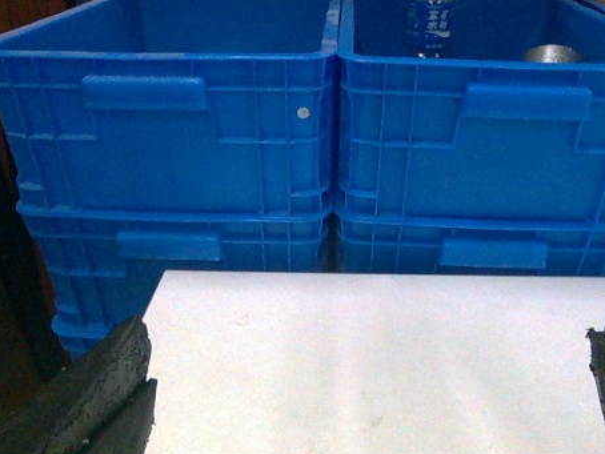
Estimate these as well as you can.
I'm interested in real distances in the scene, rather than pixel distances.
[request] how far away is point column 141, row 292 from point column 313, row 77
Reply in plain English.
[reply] Approximately 29.7 cm.
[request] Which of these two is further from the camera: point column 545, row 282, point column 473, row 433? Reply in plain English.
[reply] Point column 545, row 282, it's more distant.
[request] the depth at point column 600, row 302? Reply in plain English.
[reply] The camera is 48.9 cm from point column 600, row 302.
